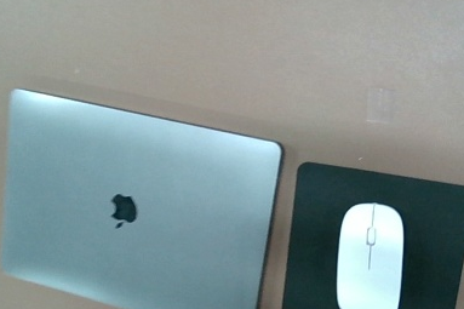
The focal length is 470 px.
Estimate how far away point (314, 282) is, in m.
0.460
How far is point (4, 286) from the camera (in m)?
0.544
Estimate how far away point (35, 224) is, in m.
0.511
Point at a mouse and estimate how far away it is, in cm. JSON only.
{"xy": [371, 249], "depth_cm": 42.2}
